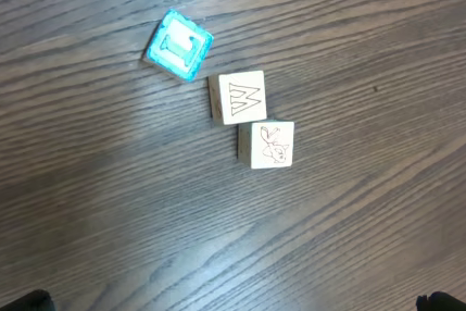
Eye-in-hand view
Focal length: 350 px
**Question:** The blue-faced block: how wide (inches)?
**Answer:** 1.1

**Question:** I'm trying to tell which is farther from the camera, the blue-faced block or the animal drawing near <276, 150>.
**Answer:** animal drawing

